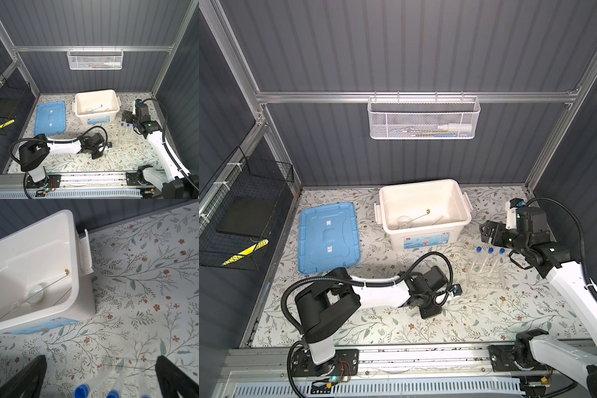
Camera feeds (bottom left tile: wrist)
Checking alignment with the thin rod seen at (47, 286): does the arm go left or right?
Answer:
left
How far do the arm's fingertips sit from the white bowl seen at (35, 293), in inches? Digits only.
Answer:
15.5
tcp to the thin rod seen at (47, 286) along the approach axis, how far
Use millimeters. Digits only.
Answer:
338
